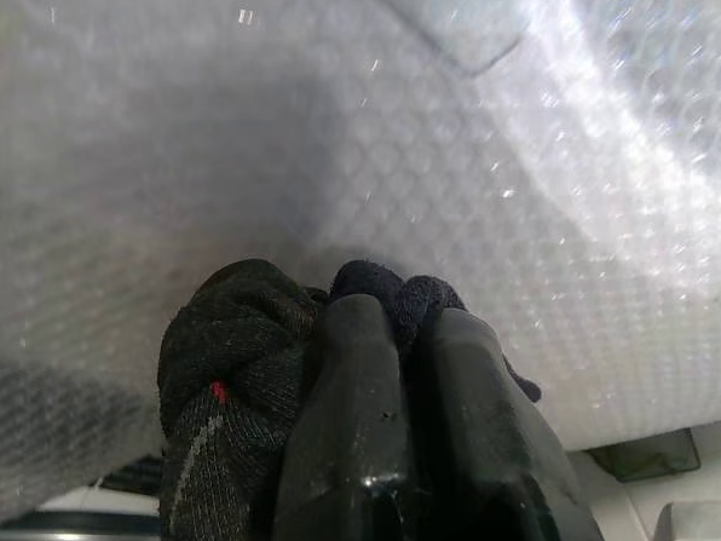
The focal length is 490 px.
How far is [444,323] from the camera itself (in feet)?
0.290

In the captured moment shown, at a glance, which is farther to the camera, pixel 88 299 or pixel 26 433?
pixel 26 433

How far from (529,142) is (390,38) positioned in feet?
0.148

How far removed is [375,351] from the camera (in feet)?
0.243

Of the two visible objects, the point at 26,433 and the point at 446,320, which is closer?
the point at 446,320

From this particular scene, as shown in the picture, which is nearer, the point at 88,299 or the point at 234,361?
the point at 234,361

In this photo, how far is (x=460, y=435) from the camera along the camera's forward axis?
0.198ft

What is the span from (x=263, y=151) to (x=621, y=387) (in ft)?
0.643

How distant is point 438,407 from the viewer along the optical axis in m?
0.067

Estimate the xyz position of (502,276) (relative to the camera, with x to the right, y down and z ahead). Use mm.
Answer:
(45, 2, 154)

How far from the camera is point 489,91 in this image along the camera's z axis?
0.366 feet

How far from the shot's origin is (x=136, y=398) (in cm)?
19.4

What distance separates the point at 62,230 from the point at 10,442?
127mm

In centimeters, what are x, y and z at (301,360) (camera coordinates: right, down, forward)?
(-1.1, 1.6, 8.9)

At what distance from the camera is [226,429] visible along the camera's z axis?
8.4 centimetres

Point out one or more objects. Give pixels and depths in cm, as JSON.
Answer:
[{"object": "dark cloth", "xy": [229, 356], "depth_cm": 9.3}]

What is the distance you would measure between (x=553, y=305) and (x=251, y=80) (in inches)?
4.83

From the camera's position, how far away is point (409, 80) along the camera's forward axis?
10.7 cm
